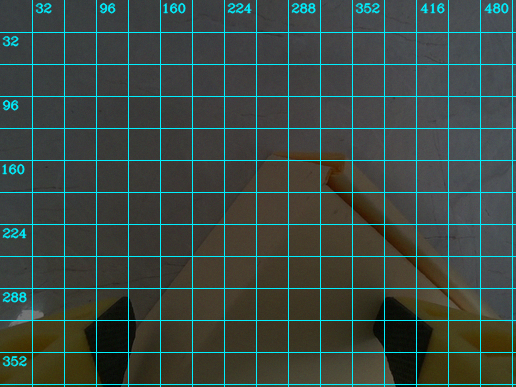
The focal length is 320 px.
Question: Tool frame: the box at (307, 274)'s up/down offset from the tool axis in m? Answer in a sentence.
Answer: In the end effector frame, the vertical misalignment between the approach axis and the box at (307, 274) is 0.020 meters up.

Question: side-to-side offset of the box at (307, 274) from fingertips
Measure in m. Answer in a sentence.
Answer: The arm's lateral step to align the jaws with the box at (307, 274) is 0.012 meters right.

